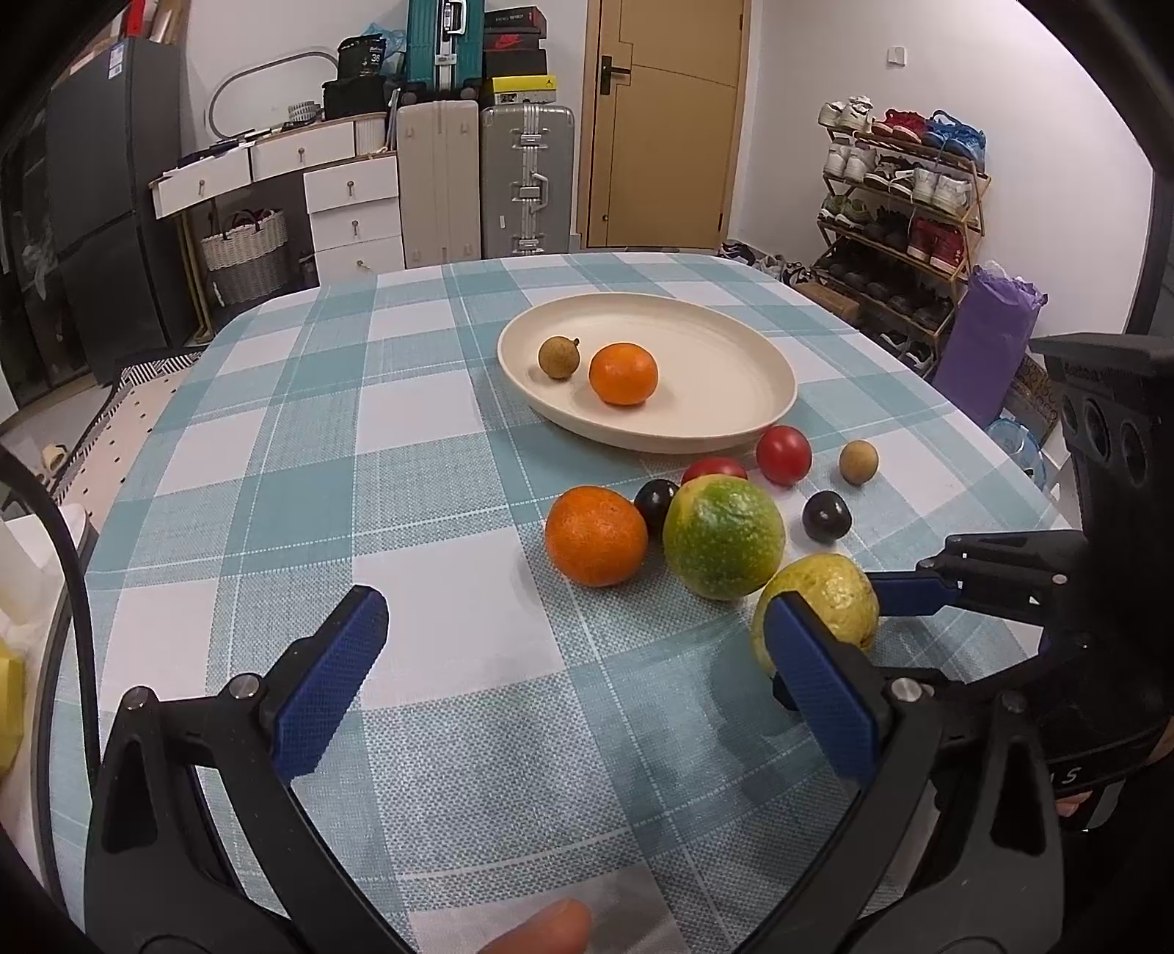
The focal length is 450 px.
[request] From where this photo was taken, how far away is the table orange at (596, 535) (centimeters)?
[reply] I'd estimate 16.3 centimeters.
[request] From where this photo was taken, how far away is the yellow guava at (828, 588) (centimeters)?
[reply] I'd say 12.7 centimeters.
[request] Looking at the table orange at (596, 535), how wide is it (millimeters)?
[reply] About 40 millimeters, judging by the image.
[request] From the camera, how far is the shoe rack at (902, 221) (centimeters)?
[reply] It's 132.9 centimeters away.
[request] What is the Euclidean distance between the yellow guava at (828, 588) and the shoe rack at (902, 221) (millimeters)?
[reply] Straight line: 2066 millimeters.
